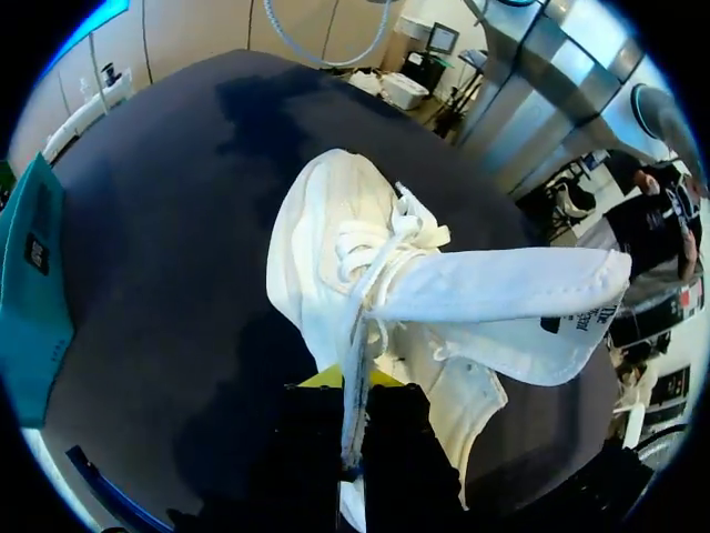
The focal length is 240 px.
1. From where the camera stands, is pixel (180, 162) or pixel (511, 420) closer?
pixel (511, 420)
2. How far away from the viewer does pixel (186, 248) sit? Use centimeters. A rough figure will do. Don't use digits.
twenty centimetres
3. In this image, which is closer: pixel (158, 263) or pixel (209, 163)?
pixel (158, 263)
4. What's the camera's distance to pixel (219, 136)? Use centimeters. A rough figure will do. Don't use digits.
twenty-six centimetres
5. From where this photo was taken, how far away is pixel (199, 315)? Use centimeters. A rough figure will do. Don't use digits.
eighteen centimetres
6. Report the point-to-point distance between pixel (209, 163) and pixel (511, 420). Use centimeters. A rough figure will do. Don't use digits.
fifty-one centimetres
